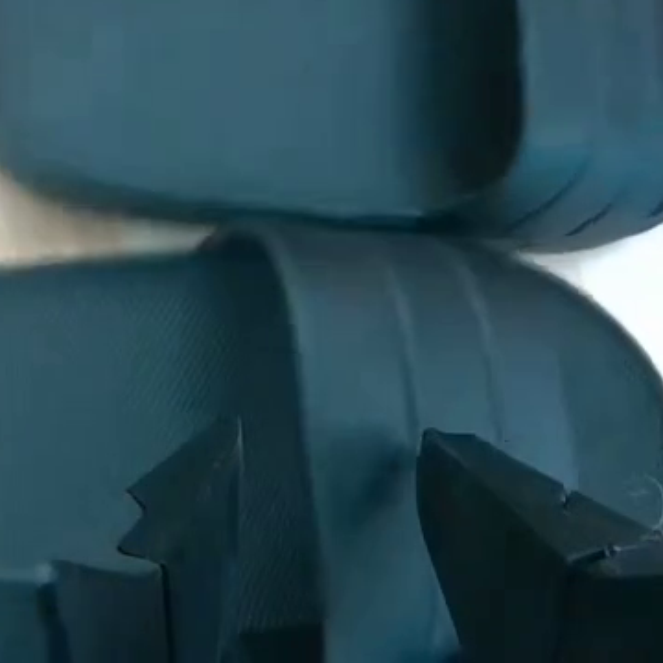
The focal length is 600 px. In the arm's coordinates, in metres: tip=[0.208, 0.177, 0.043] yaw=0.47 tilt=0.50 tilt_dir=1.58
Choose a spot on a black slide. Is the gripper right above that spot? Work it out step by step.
Black slide: pixel (234, 389)
Going straight down, the gripper lands at: (328, 436)
Error right in the image ≈ -0.012 m
Error up in the image ≈ 0.009 m
Image right, in the arm's axes = (cos(yaw), sin(yaw)) = (cos(0.47), sin(0.47)) = (0.892, 0.453)
Image up, in the arm's axes = (-sin(yaw), cos(yaw)) = (-0.453, 0.892)
Move = error right × image right + error up × image up = -0.012 × (0.892, 0.453) + 0.009 × (-0.453, 0.892) = (-0.015, 0.003) m
Target = tip + move = (0.208, 0.177) + (-0.015, 0.003) = (0.193, 0.180) m
Distance to move = √((-0.015)² + 0.003²) = 0.015 m
Lined up (within 0.02 m)? 0.015 < 0.02, so yes
